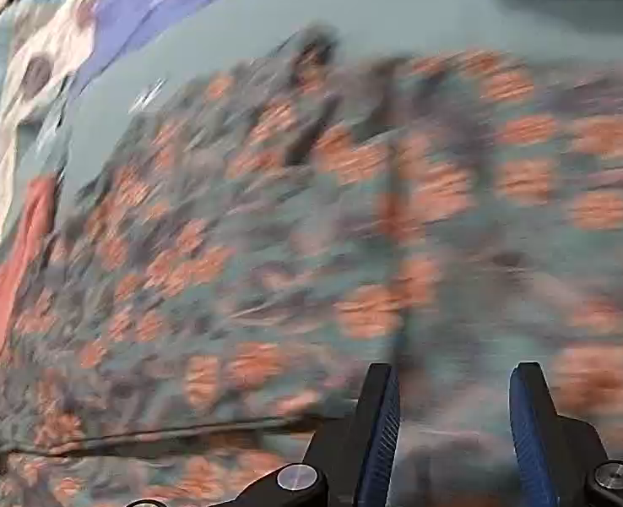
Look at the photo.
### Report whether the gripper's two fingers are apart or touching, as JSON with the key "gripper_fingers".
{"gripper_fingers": "apart"}

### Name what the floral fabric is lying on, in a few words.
A pale blue-green surface

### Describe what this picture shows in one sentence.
A black gripper with blue-ridged fingers is held over a teal fabric with an orange floral pattern, lying on a pale blue-green surface with other cloth-like items at the upper left.

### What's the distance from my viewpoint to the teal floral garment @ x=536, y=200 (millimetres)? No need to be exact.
152 millimeters.

